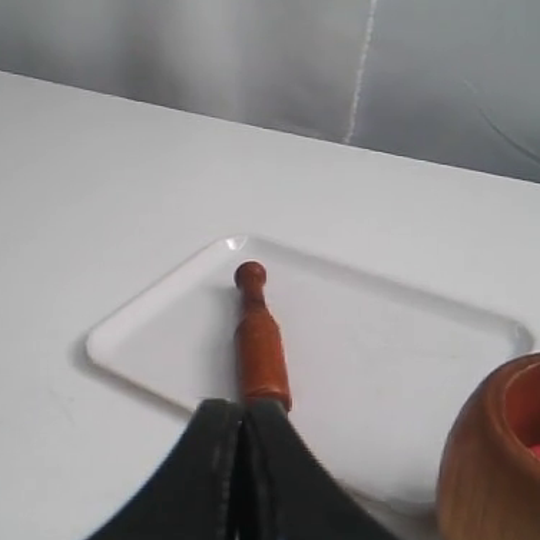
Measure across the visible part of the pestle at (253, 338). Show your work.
True size ≈ 2.9 cm
Opposite edges: (235, 341), (280, 334)
Size in pixels = √((280 - 235)² + (341 - 334)²) = 46 px
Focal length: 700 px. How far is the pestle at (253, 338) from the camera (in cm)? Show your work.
Depth = focal length · true size / size in pixels = 700 · 2.9 / 46 = 44.1 cm
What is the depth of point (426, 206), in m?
0.662
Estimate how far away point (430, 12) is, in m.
0.751
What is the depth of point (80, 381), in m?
0.462
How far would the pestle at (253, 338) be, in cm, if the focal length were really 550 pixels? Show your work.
Depth = focal length · true size / size in pixels = 550 · 2.9 / 46 = 34.7 cm
